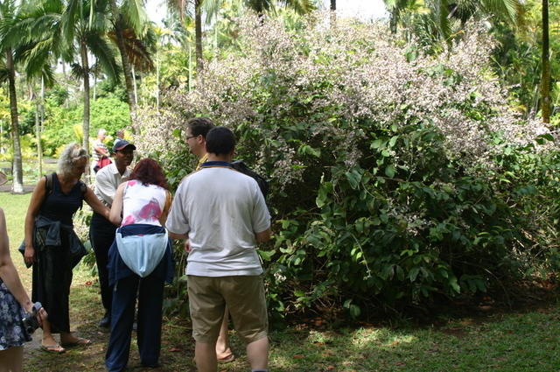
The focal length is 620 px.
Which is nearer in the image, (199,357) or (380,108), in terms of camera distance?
(199,357)

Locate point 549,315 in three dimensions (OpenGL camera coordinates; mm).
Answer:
(2632, -1267, -6090)

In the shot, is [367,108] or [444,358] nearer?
[444,358]

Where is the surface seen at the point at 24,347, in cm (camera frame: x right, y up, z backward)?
(-227, -144, -554)

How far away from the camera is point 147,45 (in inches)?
1225

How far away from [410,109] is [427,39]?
2.65 meters

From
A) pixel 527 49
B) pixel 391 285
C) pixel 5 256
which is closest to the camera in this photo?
pixel 5 256

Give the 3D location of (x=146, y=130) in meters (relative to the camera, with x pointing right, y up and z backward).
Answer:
(-1.54, 0.63, -7.17)

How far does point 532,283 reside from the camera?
7266 mm

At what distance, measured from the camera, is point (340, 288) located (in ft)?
19.7

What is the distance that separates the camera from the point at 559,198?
695 cm

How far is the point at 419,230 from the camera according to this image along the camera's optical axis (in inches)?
233

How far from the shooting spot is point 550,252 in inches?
261

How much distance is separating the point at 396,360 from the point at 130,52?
25.6 metres

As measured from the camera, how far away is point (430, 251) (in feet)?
18.7

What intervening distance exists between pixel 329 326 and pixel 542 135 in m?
3.05

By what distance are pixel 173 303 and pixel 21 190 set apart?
24206 millimetres

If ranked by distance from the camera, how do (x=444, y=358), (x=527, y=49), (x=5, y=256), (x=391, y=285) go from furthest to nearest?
(x=527, y=49) → (x=391, y=285) → (x=444, y=358) → (x=5, y=256)

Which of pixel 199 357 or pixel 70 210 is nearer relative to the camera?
pixel 199 357

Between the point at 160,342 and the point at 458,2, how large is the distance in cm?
2370

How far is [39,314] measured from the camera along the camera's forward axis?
3389mm

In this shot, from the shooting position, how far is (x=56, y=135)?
51656 mm

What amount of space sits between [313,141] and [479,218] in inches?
69.7
